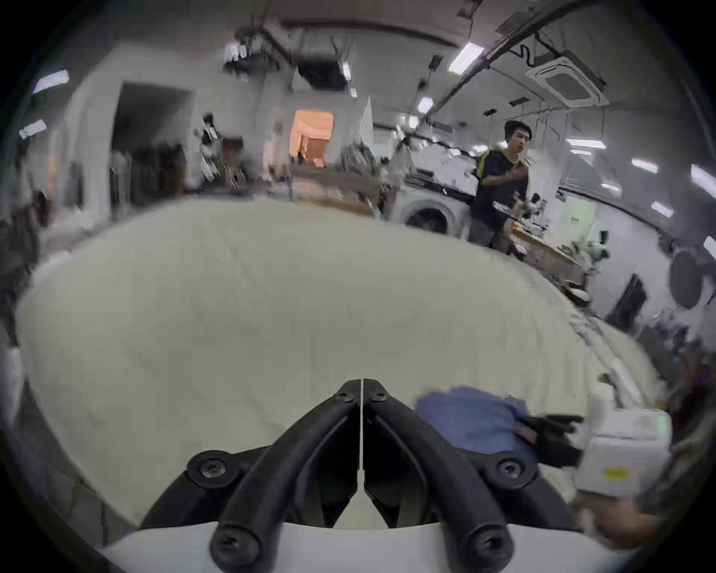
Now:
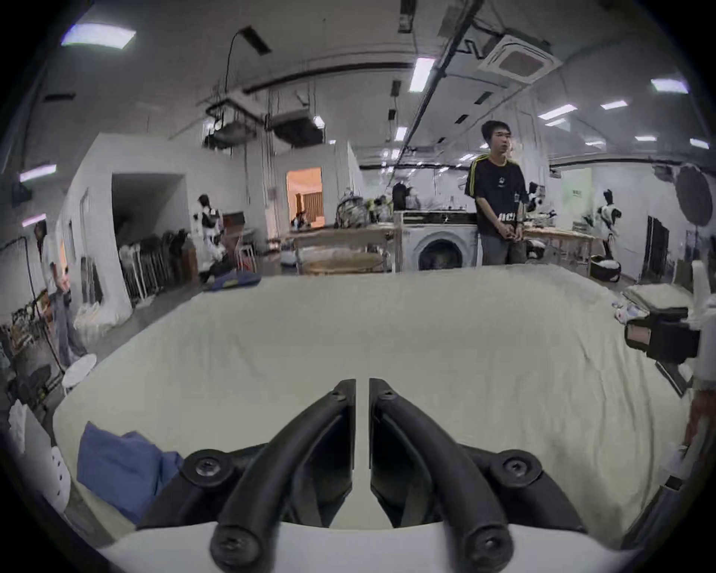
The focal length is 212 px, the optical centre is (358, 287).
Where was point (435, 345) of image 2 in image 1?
[410, 279]
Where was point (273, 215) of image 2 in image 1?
[273, 148]
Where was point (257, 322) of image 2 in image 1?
[246, 227]
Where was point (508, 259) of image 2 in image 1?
[490, 246]
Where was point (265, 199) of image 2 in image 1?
[270, 130]
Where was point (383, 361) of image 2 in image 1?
[362, 277]
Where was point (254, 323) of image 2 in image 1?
[243, 227]
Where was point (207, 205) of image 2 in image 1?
[210, 123]
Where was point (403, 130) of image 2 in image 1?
[428, 103]
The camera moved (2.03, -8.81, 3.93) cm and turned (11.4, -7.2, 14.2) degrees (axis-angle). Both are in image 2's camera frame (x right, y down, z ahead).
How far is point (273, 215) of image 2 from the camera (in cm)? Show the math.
Match in image 1: (273, 148)
Lens distortion: too large to triangulate
Depth by eye ≈ 589.1 cm
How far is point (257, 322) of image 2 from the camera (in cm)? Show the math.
Match in image 1: (246, 227)
Lens distortion: too large to triangulate
Depth by eye ≈ 57.0 cm
